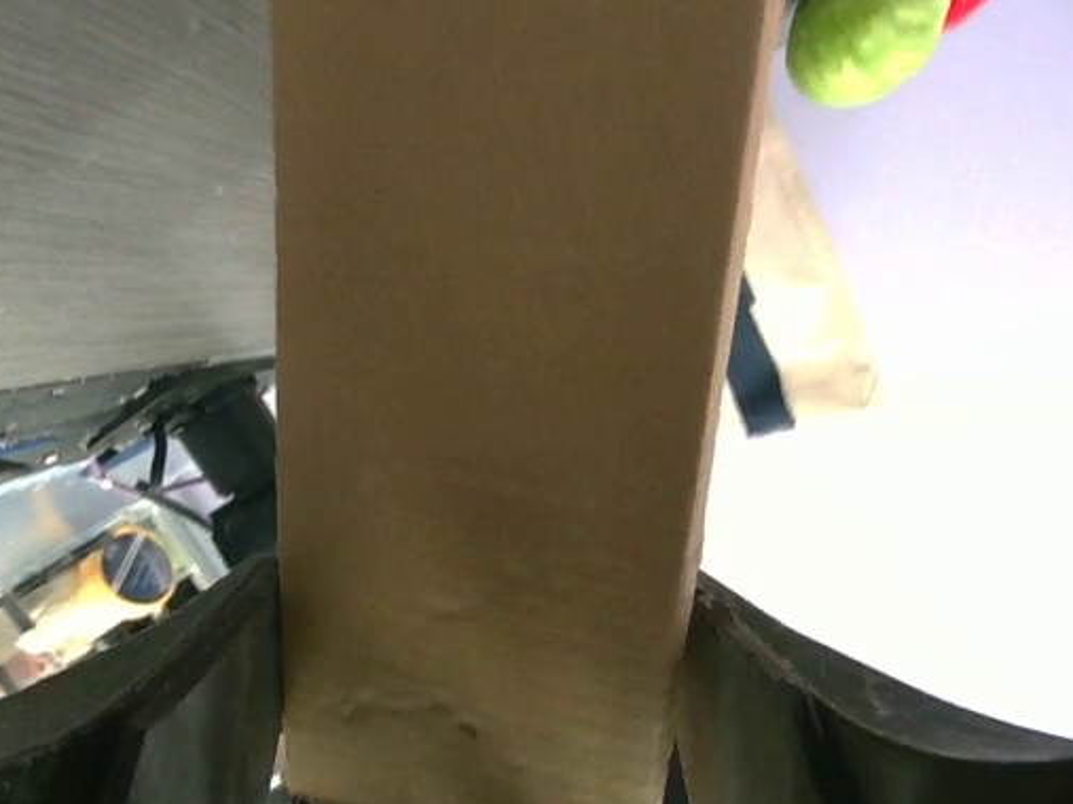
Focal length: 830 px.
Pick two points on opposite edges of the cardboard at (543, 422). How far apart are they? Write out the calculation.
Real size ≈ 5.7 cm
Edges: (280, 422), (714, 422)
Size in the image = 714 - 280 = 434 px
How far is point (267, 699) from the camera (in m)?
0.13
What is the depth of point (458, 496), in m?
0.11
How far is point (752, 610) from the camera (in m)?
0.11
